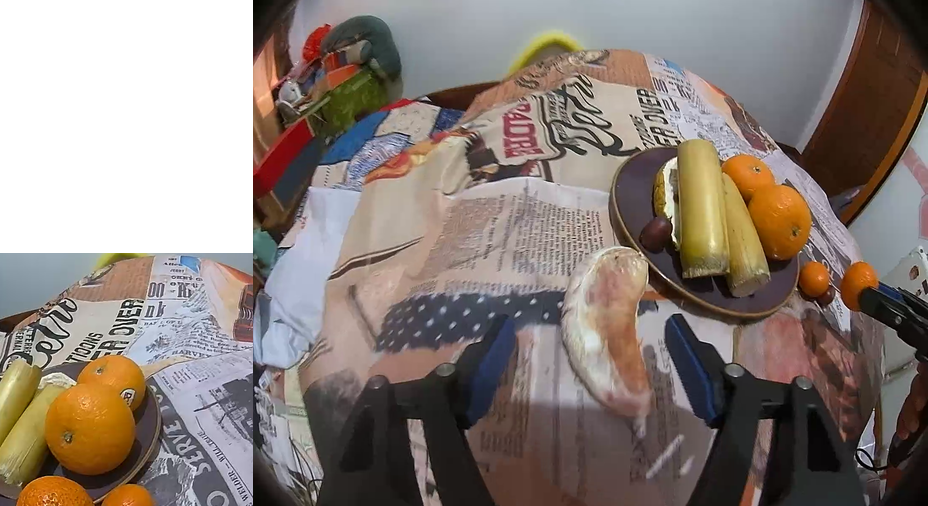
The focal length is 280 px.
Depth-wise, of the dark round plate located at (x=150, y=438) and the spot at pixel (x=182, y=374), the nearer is the dark round plate located at (x=150, y=438).
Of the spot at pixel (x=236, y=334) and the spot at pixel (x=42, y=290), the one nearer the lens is the spot at pixel (x=236, y=334).
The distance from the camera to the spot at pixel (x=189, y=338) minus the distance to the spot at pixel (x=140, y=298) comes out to -16.4 cm.
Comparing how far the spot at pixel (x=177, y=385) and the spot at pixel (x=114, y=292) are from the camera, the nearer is the spot at pixel (x=177, y=385).
